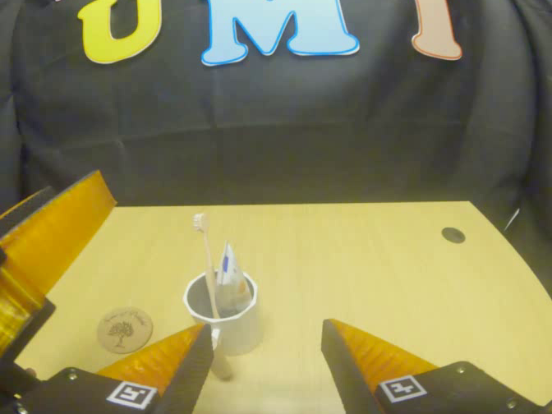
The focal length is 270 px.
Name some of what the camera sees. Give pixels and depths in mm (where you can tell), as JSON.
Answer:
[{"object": "cup", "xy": [223, 314]}, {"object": "round coaster", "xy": [125, 329], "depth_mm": 272}, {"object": "desktop", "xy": [362, 273], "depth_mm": 373}, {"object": "toothpaste", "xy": [228, 273], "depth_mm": 213}]

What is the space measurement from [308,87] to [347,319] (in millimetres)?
506

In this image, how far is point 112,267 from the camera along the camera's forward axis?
39.5 cm

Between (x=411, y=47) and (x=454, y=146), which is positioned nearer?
(x=411, y=47)

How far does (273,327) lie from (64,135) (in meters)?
0.882

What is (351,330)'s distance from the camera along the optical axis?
4.89 inches

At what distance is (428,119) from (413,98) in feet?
0.218

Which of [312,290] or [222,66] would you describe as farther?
[222,66]

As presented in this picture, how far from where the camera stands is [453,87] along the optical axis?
17.67 inches

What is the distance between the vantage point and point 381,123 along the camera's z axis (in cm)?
53.1

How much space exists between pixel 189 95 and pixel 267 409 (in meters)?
0.688

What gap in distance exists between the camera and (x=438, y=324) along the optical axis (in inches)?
10.31

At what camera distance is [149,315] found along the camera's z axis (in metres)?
0.304

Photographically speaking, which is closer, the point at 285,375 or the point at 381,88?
the point at 285,375

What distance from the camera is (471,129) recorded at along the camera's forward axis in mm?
489

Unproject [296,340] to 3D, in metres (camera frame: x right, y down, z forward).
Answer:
(0.027, 0.178, 0.274)

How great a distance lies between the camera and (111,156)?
676 mm

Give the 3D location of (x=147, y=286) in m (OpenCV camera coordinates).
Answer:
(-0.199, 0.139, 0.358)
